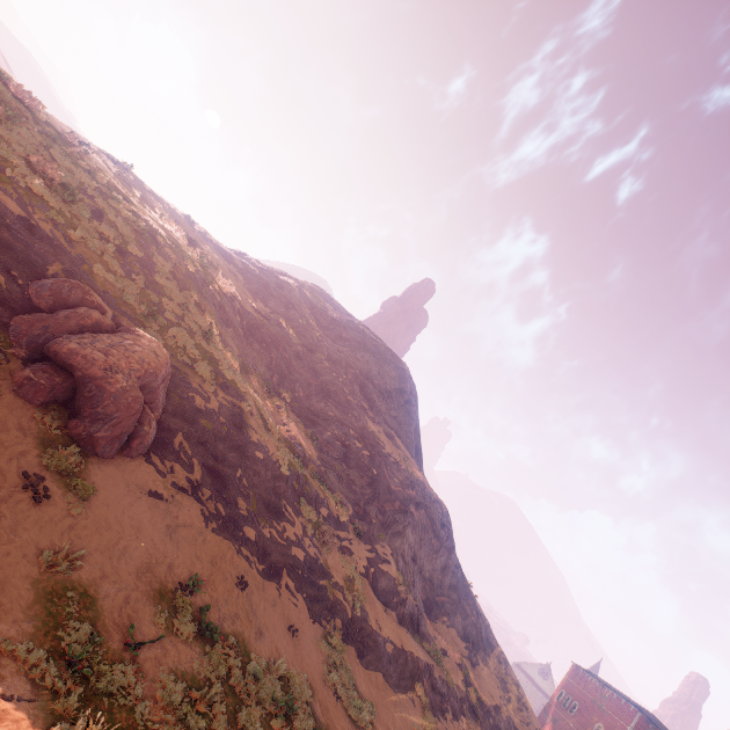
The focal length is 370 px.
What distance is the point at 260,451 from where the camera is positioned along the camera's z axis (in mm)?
16953

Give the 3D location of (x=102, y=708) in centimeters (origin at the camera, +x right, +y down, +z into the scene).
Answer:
(-390, 510, 545)

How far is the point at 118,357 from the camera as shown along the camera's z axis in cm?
1068

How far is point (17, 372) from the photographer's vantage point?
940 centimetres

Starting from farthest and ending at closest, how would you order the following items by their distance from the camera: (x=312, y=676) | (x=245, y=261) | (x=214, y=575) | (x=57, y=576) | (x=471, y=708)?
(x=245, y=261), (x=471, y=708), (x=312, y=676), (x=214, y=575), (x=57, y=576)

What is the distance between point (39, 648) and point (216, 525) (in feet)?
24.1

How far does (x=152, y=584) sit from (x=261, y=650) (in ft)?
13.2

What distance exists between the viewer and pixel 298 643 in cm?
1266

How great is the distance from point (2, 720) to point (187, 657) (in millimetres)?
4543

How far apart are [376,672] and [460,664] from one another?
1296 centimetres

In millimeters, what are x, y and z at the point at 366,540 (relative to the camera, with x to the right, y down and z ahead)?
(85, 10877, 22862)

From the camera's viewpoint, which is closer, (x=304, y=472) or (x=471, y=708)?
(x=304, y=472)

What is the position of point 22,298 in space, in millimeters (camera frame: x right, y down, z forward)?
(-9793, -1896, 10567)

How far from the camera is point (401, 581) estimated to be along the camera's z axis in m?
22.4

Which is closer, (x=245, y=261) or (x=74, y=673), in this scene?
(x=74, y=673)

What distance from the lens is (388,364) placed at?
49859 millimetres

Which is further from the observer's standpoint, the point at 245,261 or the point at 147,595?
the point at 245,261

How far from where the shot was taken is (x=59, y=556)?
706 cm

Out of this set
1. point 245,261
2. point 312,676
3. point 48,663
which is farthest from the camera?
point 245,261

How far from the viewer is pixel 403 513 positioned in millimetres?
28074

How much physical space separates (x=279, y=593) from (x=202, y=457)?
19.2 ft

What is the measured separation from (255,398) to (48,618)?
14.7 metres

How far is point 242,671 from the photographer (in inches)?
362
